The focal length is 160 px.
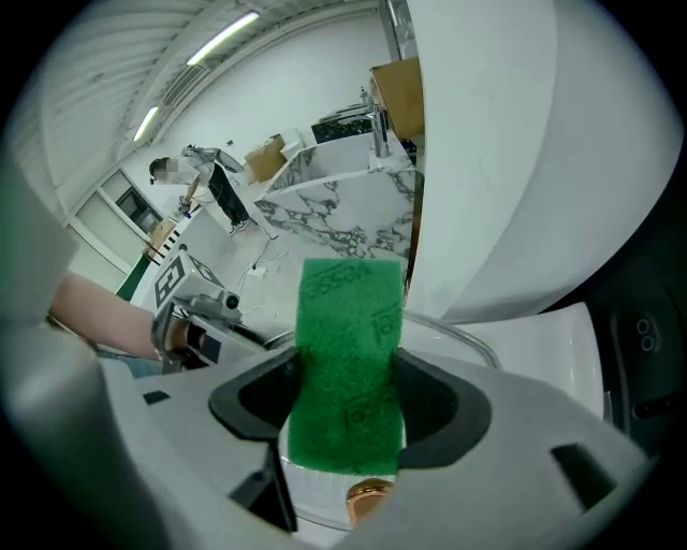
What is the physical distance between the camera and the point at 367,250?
0.58 m

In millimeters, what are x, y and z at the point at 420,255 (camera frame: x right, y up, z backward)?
(187, 39, -374)

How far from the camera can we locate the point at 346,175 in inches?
14.48

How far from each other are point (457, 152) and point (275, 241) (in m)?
1.67

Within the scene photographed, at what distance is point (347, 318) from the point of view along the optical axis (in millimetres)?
93

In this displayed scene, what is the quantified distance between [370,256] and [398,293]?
1.713ft

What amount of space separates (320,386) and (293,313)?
3.725ft

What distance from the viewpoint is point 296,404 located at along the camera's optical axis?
8.2 cm

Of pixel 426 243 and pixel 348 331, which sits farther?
pixel 426 243

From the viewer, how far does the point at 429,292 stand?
28.8 centimetres

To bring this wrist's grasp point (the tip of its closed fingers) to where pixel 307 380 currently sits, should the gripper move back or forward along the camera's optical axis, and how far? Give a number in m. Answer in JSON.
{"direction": "back", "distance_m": 0.021}

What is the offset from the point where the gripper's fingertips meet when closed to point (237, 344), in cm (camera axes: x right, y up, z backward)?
(-8.0, -0.7, -0.5)

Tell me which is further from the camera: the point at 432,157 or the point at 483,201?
the point at 432,157

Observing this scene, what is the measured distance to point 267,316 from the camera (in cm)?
119.0

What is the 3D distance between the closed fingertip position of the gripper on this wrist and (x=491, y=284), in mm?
161

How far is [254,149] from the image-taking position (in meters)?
2.50

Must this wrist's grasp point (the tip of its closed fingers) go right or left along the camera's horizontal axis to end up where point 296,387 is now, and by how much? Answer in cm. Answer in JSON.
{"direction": "left", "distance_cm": 2.1}

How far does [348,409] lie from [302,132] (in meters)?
3.89

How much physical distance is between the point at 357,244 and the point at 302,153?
0.54m

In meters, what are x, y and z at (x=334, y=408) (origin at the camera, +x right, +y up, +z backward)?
(-0.006, -0.085, -0.082)

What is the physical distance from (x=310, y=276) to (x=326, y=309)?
2.3cm

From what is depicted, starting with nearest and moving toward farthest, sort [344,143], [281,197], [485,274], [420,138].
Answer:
[485,274] < [281,197] < [344,143] < [420,138]

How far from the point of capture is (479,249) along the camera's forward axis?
11.2cm

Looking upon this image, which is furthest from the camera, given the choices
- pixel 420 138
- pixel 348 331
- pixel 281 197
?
pixel 420 138

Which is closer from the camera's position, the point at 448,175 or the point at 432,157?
the point at 448,175

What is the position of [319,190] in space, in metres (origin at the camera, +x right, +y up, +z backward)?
(-0.064, 0.211, -0.395)

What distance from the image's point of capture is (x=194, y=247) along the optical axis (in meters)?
1.51
